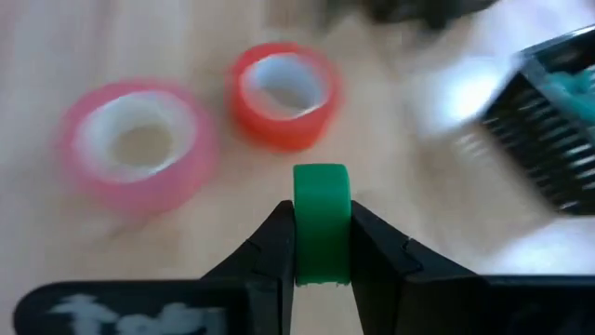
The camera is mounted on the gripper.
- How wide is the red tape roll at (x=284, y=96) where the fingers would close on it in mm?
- approx. 58 millimeters
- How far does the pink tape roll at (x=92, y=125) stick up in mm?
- approx. 25 millimeters
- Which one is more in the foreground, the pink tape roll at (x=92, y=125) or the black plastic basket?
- the pink tape roll
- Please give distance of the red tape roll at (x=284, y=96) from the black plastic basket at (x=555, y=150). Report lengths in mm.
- approx. 165 millimeters
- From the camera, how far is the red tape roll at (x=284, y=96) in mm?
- approx. 192 millimeters
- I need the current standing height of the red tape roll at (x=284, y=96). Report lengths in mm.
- approx. 25 millimeters
